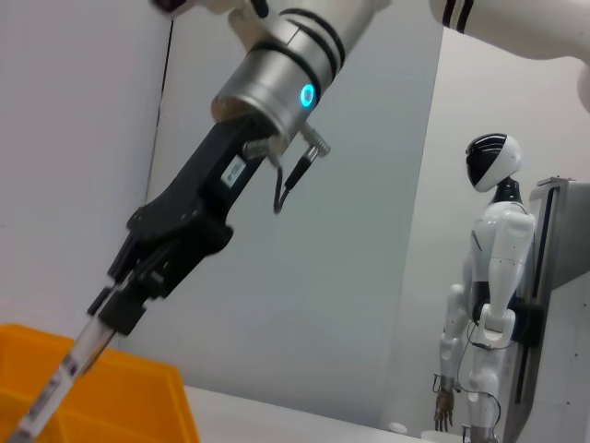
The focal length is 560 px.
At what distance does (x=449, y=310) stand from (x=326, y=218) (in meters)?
1.740

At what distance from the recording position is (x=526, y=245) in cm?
179.0

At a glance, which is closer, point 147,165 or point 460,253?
point 147,165

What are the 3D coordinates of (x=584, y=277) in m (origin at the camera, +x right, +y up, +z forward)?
(0.983, -0.179, 1.883)

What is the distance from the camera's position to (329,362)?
2.627 feet

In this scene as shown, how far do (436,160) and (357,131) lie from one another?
1.802 m

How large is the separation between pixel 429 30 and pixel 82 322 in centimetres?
60.8

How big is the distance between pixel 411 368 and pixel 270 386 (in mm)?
1842

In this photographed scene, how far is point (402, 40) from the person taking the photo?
0.789 m

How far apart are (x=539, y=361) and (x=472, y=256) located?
0.417m

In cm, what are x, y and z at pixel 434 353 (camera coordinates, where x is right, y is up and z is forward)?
(64.6, -57.8, 250.0)

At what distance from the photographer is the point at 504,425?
1.967 meters

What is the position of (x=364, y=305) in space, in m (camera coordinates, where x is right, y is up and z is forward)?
(0.107, -0.116, 0.793)

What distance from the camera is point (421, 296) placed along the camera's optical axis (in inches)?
99.10

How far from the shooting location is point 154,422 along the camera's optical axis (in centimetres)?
46.5

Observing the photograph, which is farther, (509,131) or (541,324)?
(509,131)

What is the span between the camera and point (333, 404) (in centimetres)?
79.9

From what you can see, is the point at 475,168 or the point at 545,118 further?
the point at 545,118

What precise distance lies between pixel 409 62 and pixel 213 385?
543 mm

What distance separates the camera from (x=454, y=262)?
8.161 ft

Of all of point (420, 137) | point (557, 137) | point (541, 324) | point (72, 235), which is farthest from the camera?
point (557, 137)

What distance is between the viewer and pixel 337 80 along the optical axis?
2.629 ft

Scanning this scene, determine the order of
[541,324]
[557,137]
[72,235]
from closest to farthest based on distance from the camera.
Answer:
[72,235] < [541,324] < [557,137]
